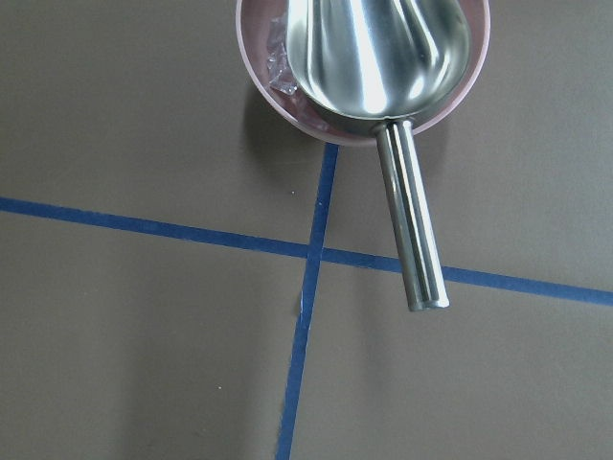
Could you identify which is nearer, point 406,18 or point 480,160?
point 406,18

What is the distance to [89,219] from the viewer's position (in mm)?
320

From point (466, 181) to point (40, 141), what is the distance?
31.4 cm

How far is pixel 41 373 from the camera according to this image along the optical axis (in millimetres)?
312

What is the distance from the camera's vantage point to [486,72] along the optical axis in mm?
330

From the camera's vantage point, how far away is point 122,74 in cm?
32.8

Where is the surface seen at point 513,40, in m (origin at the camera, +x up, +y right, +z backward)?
(0.141, 0.155, -0.332)

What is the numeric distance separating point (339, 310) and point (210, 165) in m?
0.141

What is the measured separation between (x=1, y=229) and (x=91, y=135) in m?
0.094

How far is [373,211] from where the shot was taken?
0.322 metres

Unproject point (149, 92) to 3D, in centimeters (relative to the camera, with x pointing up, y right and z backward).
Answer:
(10.1, -11.7, -32.7)

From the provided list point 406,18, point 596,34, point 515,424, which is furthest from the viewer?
point 596,34

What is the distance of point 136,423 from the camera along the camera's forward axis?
0.310m

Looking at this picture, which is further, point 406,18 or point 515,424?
point 515,424

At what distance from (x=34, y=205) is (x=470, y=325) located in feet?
1.072

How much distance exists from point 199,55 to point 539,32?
0.839ft

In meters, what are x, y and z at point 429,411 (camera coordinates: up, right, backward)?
(-0.129, 0.086, -0.312)

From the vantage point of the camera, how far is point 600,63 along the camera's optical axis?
331mm

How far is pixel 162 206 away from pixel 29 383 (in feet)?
0.511

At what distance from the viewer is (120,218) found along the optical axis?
12.62 inches

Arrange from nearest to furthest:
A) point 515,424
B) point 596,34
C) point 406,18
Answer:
point 406,18 < point 515,424 < point 596,34

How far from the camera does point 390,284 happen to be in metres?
0.318
